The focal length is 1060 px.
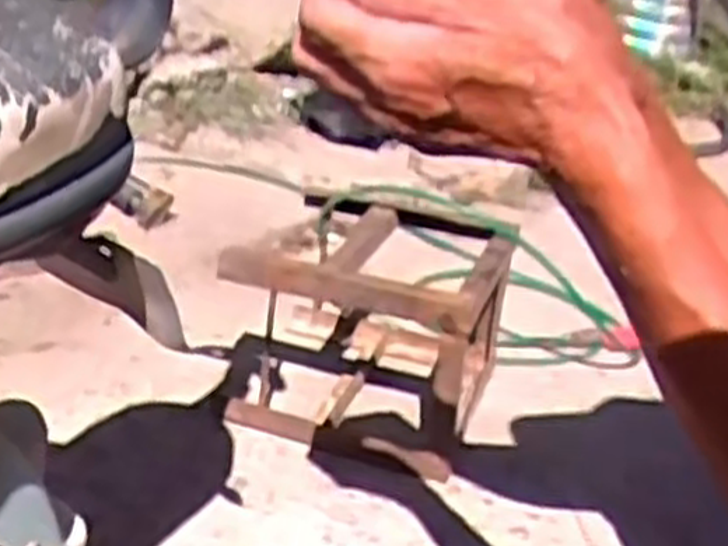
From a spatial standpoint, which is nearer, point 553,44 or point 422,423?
point 553,44

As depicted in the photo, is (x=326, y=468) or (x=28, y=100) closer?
(x=28, y=100)

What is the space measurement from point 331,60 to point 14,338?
0.985 metres

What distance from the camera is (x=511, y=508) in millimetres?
1114

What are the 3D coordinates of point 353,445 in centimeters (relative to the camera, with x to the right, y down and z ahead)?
(-1.2, 18.9, 115.6)

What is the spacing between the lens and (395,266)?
152.4cm

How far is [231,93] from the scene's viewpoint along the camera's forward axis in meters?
2.305

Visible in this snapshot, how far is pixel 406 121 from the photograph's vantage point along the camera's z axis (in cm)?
41.2

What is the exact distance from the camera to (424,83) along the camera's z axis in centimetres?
39.6

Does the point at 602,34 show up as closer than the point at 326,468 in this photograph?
Yes

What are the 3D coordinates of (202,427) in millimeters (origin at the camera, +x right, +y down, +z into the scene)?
(-185, 177, 1199)

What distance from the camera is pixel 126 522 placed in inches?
41.72

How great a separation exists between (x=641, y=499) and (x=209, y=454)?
51.8 centimetres

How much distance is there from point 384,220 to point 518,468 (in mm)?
351

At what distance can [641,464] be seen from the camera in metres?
1.290

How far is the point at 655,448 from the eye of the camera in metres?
1.311

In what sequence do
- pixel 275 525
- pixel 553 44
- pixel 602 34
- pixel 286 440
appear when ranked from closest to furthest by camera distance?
pixel 553 44, pixel 602 34, pixel 275 525, pixel 286 440

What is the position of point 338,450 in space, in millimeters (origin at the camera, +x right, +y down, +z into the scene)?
(-28, 193, 1148)

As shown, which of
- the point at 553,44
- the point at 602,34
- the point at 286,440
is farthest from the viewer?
the point at 286,440

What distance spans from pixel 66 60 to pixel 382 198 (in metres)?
0.909

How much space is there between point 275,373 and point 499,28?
989mm

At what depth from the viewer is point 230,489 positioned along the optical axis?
43.83 inches

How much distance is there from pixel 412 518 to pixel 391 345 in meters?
0.331
